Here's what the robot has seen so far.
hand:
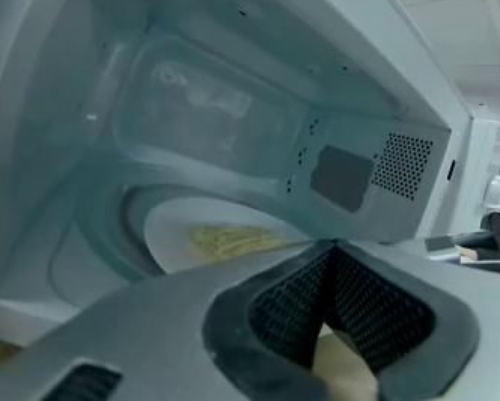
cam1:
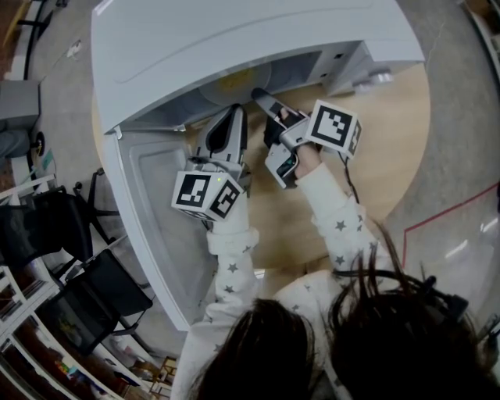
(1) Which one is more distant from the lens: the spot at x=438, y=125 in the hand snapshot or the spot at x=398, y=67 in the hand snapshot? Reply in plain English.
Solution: I think the spot at x=438, y=125 in the hand snapshot.
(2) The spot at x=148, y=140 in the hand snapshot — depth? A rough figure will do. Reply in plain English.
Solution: Estimated at 327 mm.
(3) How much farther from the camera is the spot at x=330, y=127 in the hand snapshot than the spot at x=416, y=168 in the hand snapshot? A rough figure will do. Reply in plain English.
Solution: 125 mm, approximately.
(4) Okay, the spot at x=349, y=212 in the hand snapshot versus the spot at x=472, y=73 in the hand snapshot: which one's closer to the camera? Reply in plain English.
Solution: The spot at x=349, y=212 in the hand snapshot.
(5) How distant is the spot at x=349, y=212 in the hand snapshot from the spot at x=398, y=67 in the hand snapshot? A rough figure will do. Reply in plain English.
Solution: Around 195 mm, point to point.
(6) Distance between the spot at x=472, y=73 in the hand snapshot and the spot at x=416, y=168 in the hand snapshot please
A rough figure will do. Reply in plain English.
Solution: 3591 mm or so.
